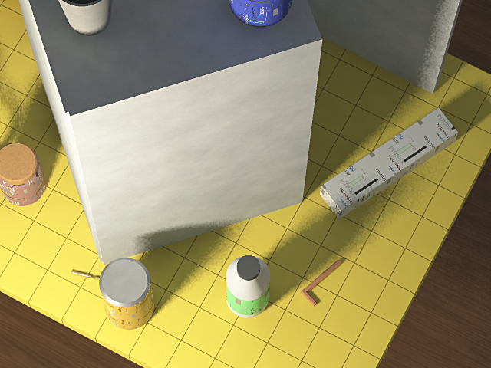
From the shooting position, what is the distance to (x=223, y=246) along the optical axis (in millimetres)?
2384

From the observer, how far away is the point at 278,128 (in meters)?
2.104

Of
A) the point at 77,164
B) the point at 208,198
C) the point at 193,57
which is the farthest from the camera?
the point at 208,198

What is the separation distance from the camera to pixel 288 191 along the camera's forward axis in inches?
92.16

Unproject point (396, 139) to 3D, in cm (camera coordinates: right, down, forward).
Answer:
(20.6, -6.0, 239.8)

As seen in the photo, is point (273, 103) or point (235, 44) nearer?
point (235, 44)

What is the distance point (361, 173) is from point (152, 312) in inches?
13.38

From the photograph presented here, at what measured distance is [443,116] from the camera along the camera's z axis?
2.410 m

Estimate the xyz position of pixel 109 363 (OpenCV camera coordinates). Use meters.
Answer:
(-0.241, 0.317, 3.103)

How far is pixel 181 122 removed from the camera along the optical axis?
78.03 inches

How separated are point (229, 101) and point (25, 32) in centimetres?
60.5

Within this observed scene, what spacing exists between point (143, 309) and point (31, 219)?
229mm

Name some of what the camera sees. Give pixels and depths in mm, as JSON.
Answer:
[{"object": "can", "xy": [126, 293], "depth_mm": 2234}, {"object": "jar", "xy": [21, 175], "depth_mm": 2310}]

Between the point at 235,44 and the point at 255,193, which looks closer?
the point at 235,44

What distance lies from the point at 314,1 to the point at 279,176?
27.4cm

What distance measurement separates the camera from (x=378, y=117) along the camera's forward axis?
96.42 inches

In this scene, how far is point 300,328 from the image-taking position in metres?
2.347

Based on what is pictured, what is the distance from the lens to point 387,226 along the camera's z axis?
7.861 feet
